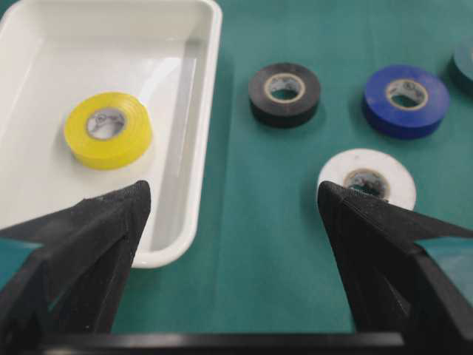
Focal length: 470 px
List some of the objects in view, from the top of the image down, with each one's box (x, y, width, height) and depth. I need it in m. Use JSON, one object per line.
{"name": "white plastic tray", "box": [0, 0, 222, 268], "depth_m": 0.501}
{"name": "black tape roll", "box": [249, 63, 72, 65], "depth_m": 0.424}
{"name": "blue tape roll", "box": [363, 65, 86, 74], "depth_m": 0.446}
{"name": "yellow tape roll", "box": [64, 92, 88, 77], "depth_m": 0.434}
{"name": "white tape roll", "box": [317, 149, 99, 61], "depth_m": 0.383}

